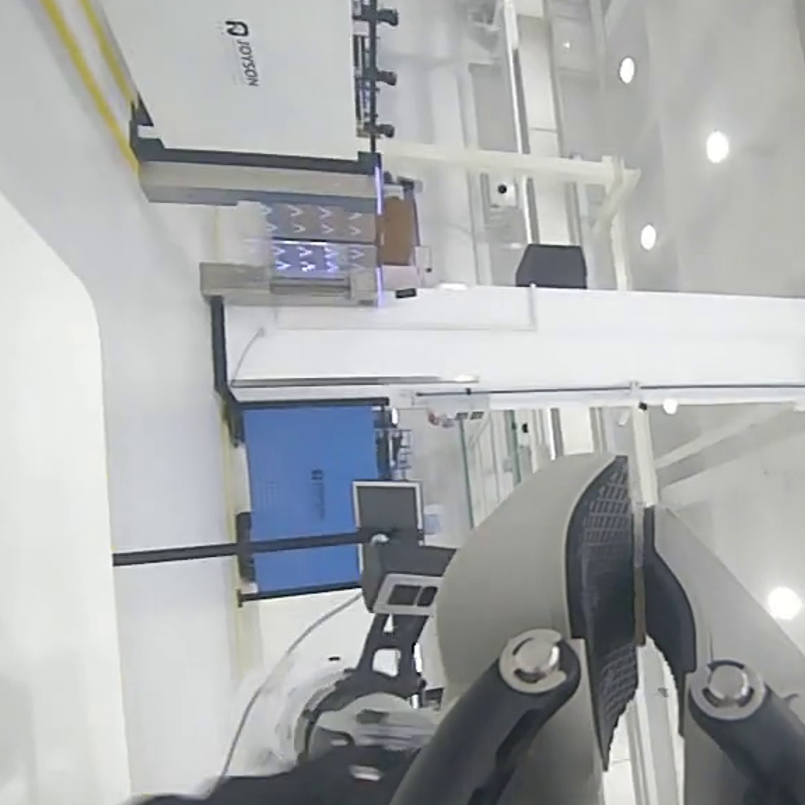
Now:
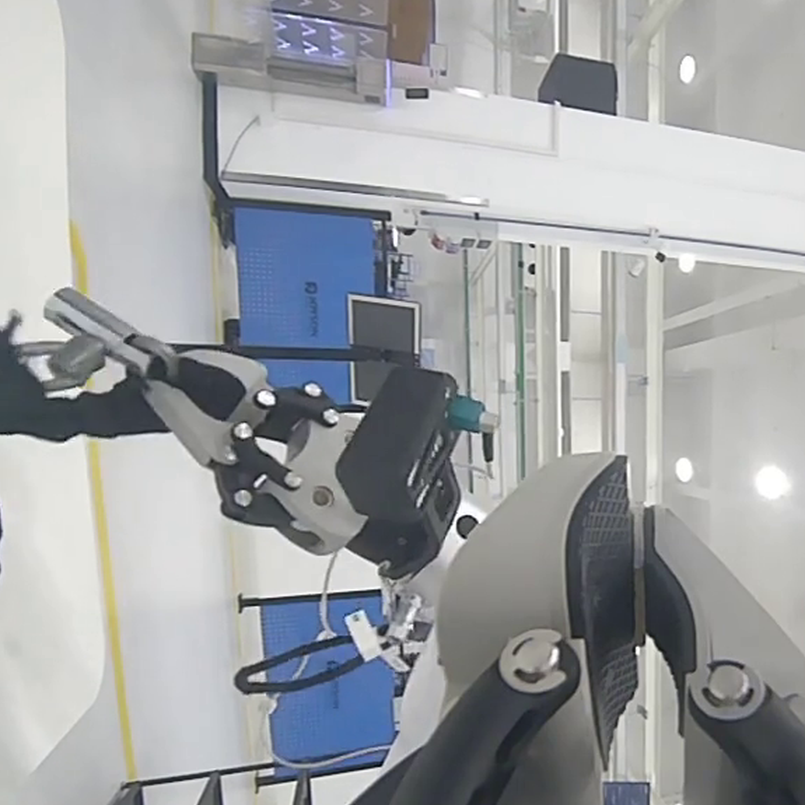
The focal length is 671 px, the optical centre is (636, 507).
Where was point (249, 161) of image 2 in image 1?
[256, 368]
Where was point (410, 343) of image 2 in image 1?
[414, 517]
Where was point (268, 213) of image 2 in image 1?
[275, 412]
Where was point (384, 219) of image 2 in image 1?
[383, 404]
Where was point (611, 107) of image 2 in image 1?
[582, 282]
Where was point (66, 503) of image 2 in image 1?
[97, 731]
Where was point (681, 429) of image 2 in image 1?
hidden
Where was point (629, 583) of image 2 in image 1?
on the gripper
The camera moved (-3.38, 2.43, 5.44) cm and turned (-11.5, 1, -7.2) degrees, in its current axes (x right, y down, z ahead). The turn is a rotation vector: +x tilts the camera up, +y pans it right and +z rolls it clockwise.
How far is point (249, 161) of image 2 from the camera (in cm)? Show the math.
Match in image 1: (256, 368)
Lens distortion: too large to triangulate
Depth ~ 344.2 cm
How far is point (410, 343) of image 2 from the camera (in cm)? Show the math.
Match in image 1: (414, 517)
Lens distortion: small
With the camera's turn undone = (414, 517) rotated by (11.5, -1, 7.2) degrees = (405, 351)
Shift in y = 351 - 343 = 8 px, too small to triangulate
Depth ~ 249.8 cm
